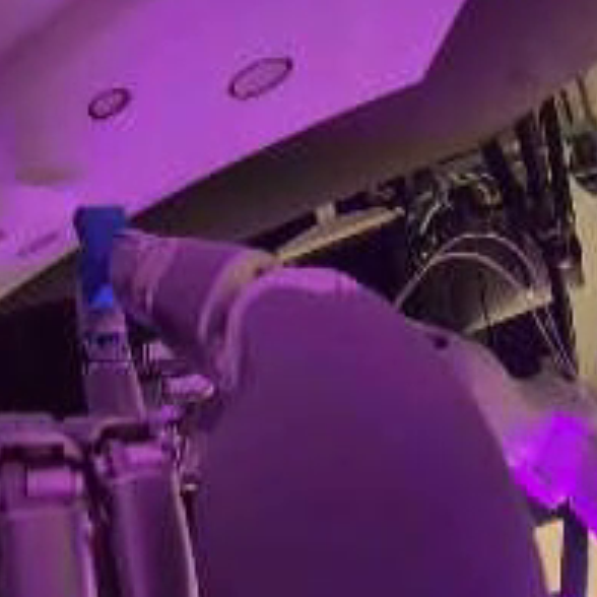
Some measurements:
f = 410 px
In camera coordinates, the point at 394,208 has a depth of 1496 millimetres.
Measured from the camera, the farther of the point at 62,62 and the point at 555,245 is the point at 555,245.
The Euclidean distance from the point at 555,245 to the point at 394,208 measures 951 millimetres.
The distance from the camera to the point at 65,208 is 151 millimetres.
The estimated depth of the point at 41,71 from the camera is 73 millimetres.
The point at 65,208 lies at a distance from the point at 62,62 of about 90 millimetres.
